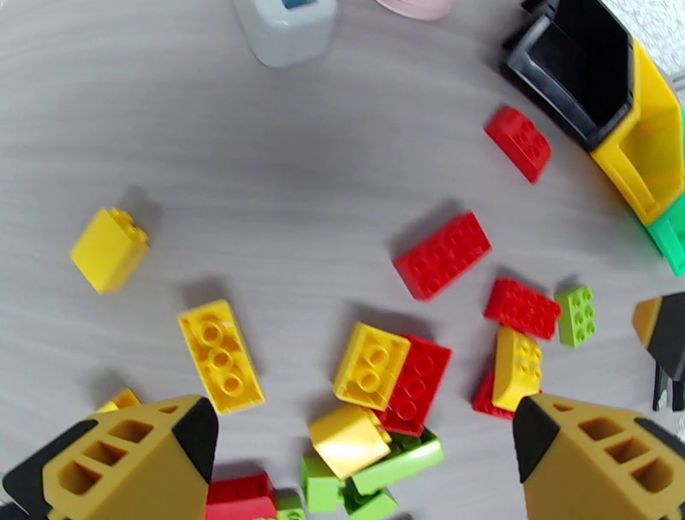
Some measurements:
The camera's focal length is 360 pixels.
(1) I need to know: is the point at column 551, row 356 over 16 cm from the camera?
A. No B. Yes
Solution: B
(2) The point at column 232, row 293 to the point at column 609, row 335, how far?
A. 9.7 cm B. 36.5 cm C. 18.8 cm D. 70.7 cm
Solution: B
(3) Range to the point at column 609, row 335?
A. 30.1 cm B. 61.7 cm
Solution: A
(4) What's the camera's distance to the point at column 484, row 128?
A. 18.7 cm B. 55.8 cm C. 38.8 cm D. 26.9 cm
Solution: D
(5) Depth to the point at column 405, row 210, please.
A. 14.0 cm B. 24.6 cm
Solution: B
